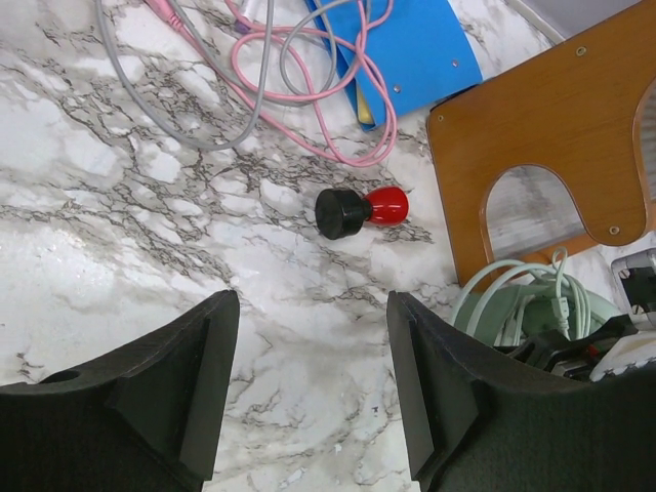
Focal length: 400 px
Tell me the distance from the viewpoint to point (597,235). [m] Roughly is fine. 0.29 m.
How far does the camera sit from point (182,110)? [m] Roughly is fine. 0.29 m.
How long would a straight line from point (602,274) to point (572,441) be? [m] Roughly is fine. 0.63 m.
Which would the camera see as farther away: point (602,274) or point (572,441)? Point (602,274).
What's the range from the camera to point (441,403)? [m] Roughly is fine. 0.08 m.
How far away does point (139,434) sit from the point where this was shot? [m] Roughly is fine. 0.07 m.
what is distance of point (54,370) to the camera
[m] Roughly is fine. 0.24 m.
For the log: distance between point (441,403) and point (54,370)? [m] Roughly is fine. 0.26 m.
